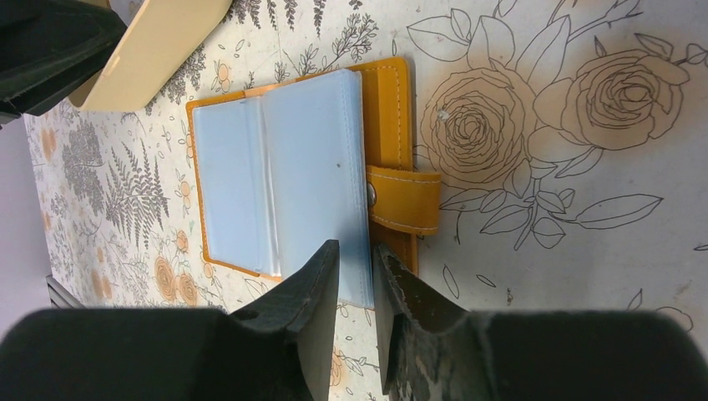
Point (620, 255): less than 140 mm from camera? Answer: yes
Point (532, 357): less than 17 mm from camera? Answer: no
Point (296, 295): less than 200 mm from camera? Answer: yes
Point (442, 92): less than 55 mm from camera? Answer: no
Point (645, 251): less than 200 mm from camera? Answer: yes
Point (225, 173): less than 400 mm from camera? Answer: yes
